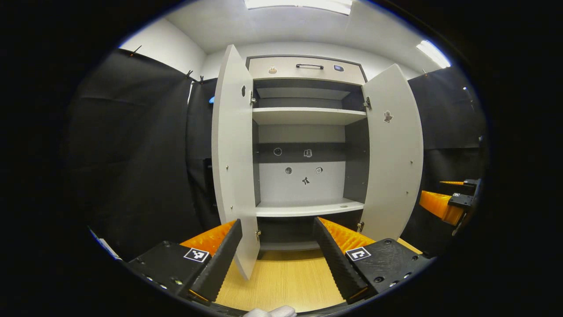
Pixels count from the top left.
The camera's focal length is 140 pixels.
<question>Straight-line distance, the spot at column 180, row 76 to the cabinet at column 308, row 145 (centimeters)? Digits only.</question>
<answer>115.1</answer>
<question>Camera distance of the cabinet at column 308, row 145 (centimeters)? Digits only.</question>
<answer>77.7</answer>
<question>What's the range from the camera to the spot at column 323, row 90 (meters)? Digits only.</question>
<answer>0.601</answer>
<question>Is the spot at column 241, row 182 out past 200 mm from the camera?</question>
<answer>Yes.</answer>
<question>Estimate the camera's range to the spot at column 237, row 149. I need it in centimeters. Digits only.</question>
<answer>34.6</answer>
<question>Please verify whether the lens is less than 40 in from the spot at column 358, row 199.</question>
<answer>Yes.</answer>
